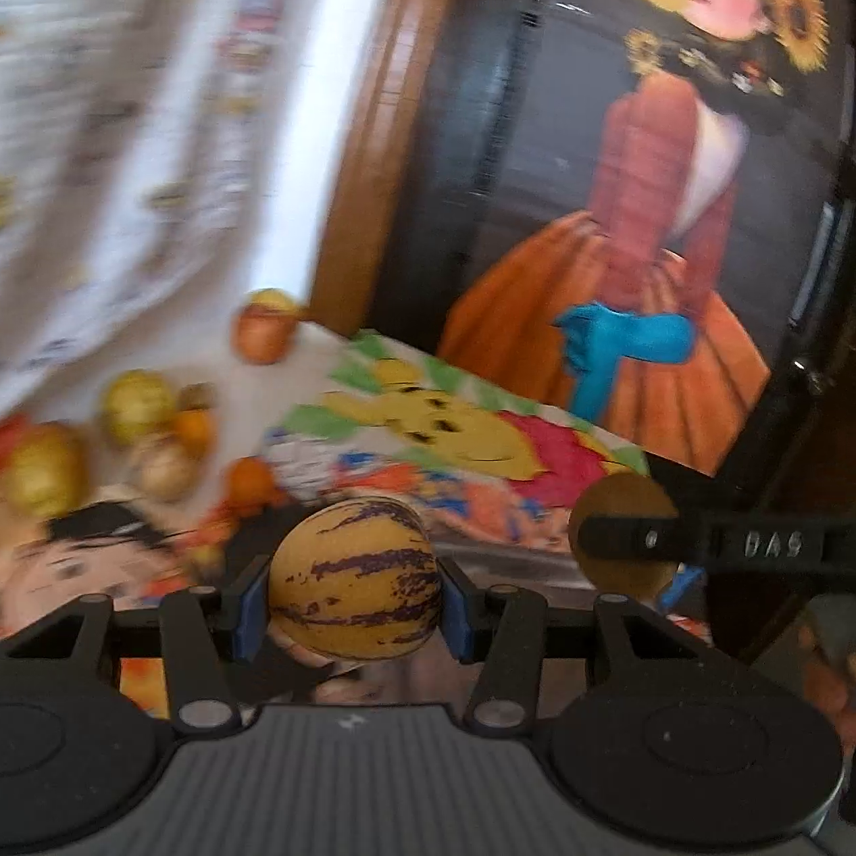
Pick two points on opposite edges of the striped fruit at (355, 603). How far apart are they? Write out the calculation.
Physical size ≈ 4.3 cm
Opposite edges: (345, 501), (361, 660)
Size in the image = √((361 − 345)² + (660 − 501)²) = 160 px
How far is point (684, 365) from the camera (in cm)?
71.6
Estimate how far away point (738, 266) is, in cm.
61.2
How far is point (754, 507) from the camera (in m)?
0.773
